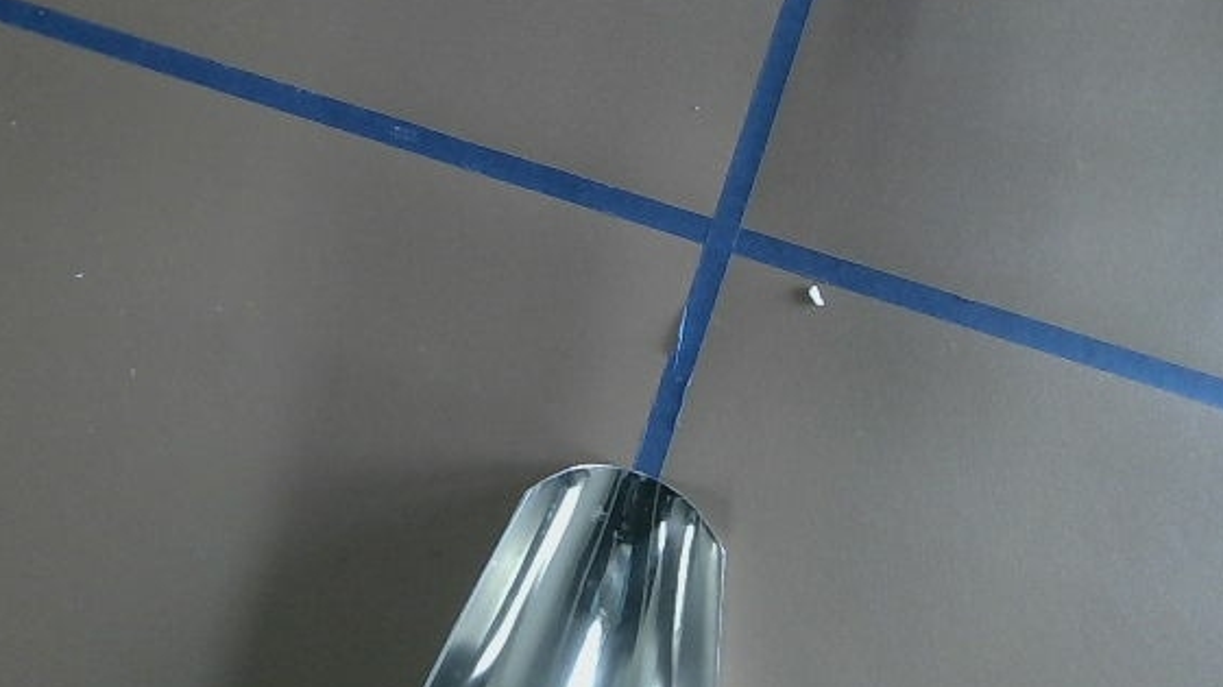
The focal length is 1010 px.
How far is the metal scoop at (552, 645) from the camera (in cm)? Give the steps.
Actual span ≈ 8.9 cm
Edge pixels: (447, 640), (717, 655)
Span in pixels = √((717 - 447)² + (655 - 640)²) = 270 px
Distance = focal length · actual span / span in pixels = 1010 · 8.9 / 270 = 33.3 cm
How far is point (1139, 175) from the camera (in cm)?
36.0
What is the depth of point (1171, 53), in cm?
36.3
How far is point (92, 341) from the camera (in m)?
0.355
